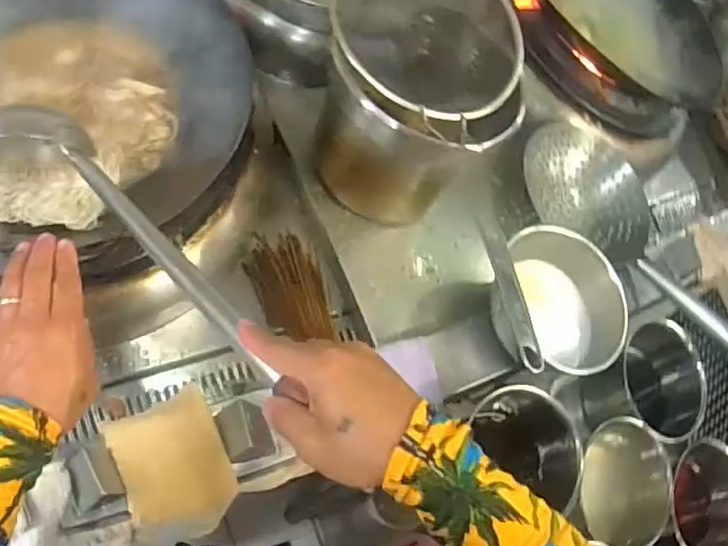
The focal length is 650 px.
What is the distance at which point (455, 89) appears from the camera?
2.383 feet

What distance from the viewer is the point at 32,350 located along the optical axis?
1.328 feet

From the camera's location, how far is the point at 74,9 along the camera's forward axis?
2.322ft

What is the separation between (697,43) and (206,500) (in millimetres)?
1068

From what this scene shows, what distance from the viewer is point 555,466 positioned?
72.1 centimetres

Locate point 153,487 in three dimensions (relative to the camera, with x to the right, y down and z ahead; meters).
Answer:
(-0.207, 0.221, 0.614)

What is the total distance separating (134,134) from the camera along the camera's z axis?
680 mm

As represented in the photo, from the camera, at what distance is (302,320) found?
718mm

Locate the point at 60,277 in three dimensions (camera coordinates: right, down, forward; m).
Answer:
(-0.223, 0.003, 0.445)

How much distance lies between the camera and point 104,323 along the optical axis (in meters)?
0.687

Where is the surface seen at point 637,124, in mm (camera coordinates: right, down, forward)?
(475, -241, 1015)

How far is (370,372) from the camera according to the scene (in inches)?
14.85

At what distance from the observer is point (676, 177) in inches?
47.43
